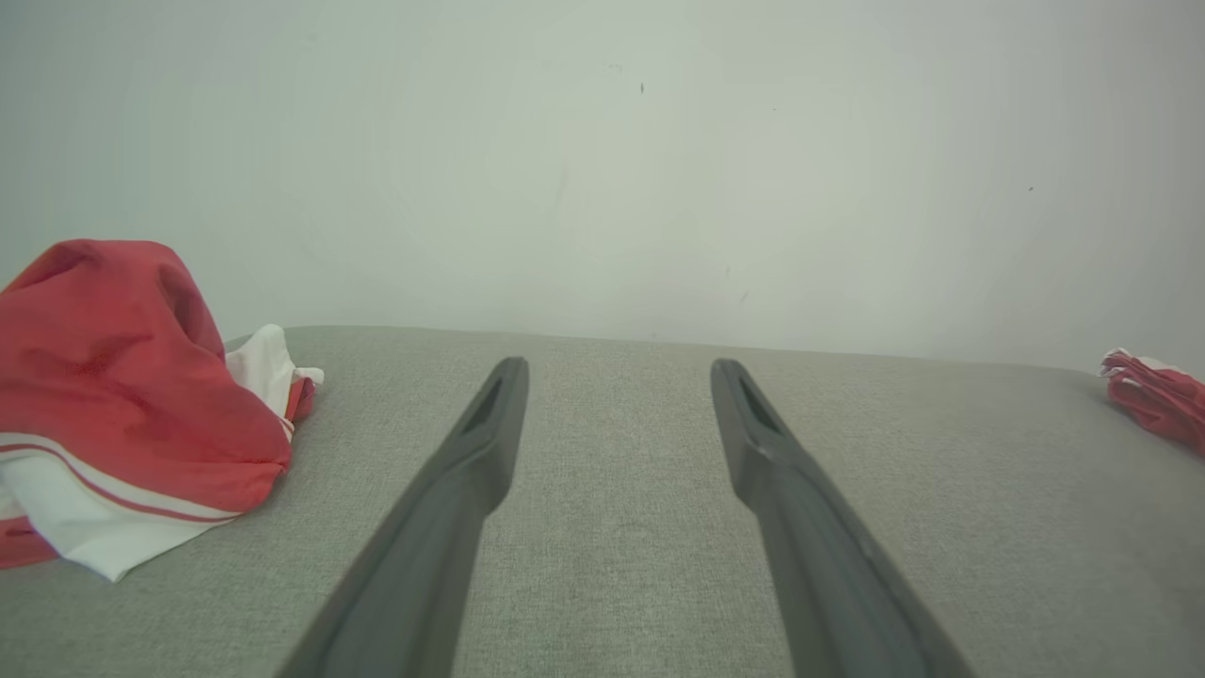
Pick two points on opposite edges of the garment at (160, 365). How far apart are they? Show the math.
Real size ≈ 15.3 cm
Edge pixels: (160, 245), (160, 552)
Size in pixels = 552 − 245 = 307 px
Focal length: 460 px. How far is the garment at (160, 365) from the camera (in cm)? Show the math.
Distance from the camera = focal length × real size ÷ size in pixels = 460 × 15.3 ÷ 307 = 22.9 cm
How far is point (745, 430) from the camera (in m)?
0.085
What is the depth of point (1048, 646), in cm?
21.2
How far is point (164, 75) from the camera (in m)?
0.482
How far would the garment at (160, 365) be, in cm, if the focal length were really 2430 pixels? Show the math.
Distance from the camera = focal length × real size ÷ size in pixels = 2430 × 15.3 ÷ 307 = 121.1 cm
